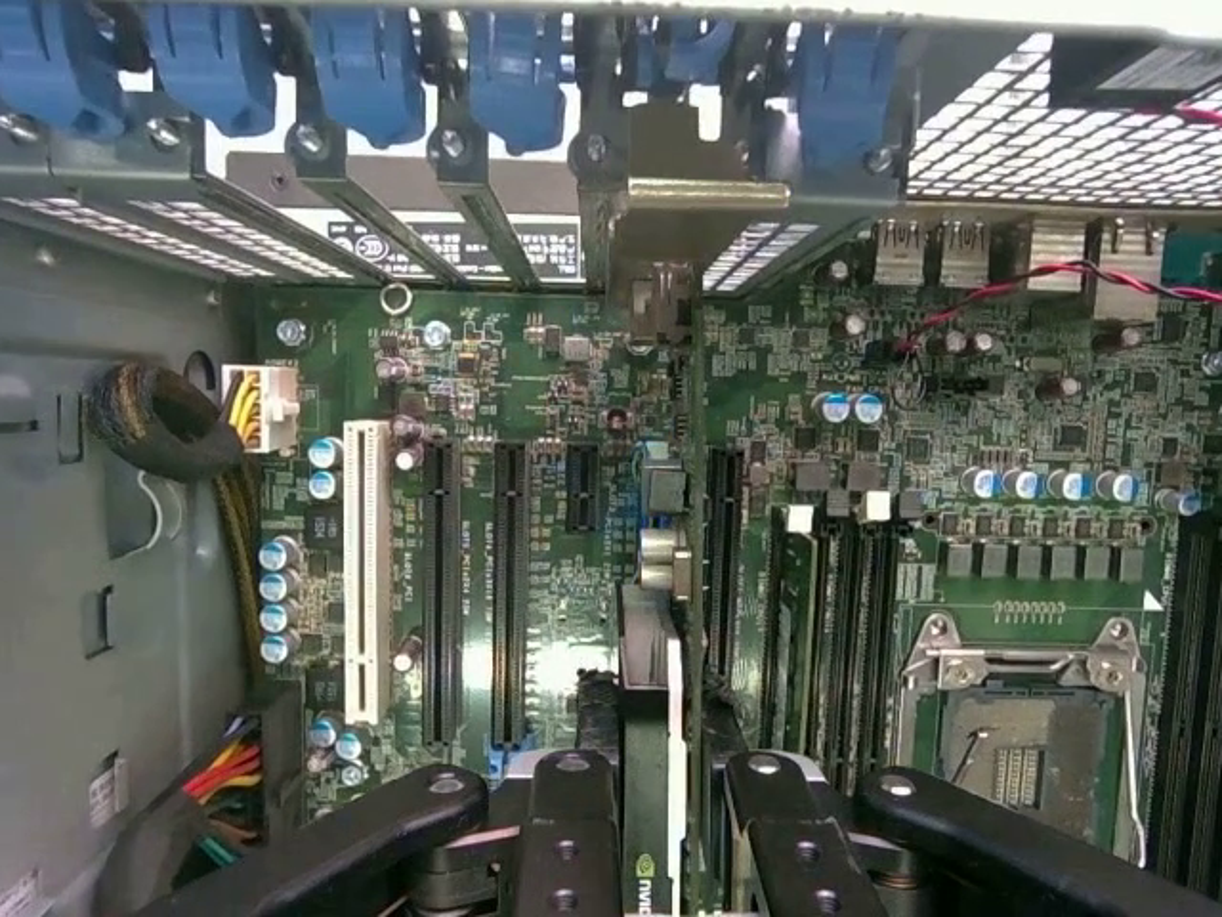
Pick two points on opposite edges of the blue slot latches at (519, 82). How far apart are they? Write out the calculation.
Real span ~ 1.1 cm
Endpoints: (468, 84), (558, 82)
Apparent span = sqrt((558 - 468)**2 + (84 - 82)**2) = 90 px
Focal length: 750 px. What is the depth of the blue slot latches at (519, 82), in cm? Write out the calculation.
Distance = focal length * real span / apparent span = 750 * 1.1 / 90 = 9.2 cm
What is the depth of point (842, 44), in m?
0.091
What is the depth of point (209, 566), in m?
0.206
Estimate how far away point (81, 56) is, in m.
0.094
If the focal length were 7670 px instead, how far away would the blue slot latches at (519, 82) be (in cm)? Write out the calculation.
Distance = focal length * real span / apparent span = 7670 * 1.1 / 90 = 93.7 cm
